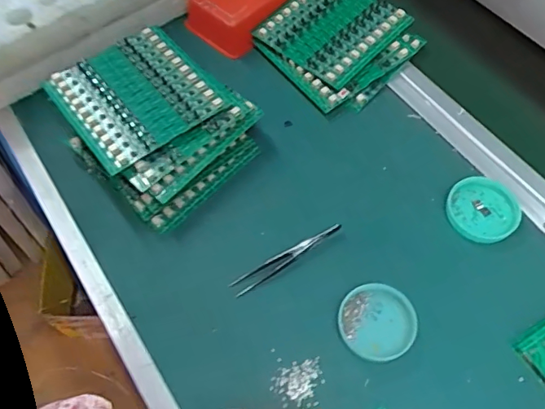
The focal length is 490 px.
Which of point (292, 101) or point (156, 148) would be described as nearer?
point (156, 148)

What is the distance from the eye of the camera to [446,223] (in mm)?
487

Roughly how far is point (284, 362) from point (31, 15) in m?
0.434

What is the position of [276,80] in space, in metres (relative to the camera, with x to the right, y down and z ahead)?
(0.005, -0.146, 0.577)

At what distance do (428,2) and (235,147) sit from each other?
49.3cm

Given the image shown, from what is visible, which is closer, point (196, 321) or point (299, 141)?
point (196, 321)

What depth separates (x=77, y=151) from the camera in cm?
50.6

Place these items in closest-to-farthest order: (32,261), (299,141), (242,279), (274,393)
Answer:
(274,393) → (242,279) → (299,141) → (32,261)

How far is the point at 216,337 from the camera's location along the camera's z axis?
16.84 inches

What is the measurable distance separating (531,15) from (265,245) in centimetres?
59.0

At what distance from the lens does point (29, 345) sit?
1253 mm

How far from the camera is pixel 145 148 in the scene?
1.479 feet

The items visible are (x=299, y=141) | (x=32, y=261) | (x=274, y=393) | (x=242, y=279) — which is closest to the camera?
(x=274, y=393)

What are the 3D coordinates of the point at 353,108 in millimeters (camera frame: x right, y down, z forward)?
(92, -108, 554)

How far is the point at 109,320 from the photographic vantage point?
0.431 meters

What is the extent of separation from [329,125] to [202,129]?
0.150m

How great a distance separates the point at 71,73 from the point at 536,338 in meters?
0.494

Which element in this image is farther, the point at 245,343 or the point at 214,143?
the point at 214,143

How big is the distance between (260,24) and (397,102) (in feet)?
0.610

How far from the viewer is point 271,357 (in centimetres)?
41.7

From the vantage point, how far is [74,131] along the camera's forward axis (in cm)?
48.9

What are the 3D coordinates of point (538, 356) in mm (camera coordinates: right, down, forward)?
(219, 125, 404)

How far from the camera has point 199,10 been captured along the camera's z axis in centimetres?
60.0
